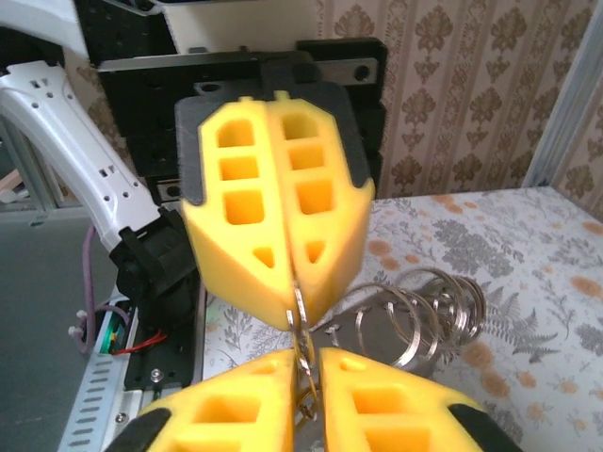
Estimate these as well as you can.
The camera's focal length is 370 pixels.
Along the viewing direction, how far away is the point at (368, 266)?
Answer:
Approximately 563 millimeters.
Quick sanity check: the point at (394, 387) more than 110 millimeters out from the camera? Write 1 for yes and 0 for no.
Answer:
0
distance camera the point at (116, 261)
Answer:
I'd say 378 millimeters.
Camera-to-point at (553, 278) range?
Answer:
548 millimeters or so.
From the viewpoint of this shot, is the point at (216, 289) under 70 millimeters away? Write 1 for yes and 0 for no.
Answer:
0
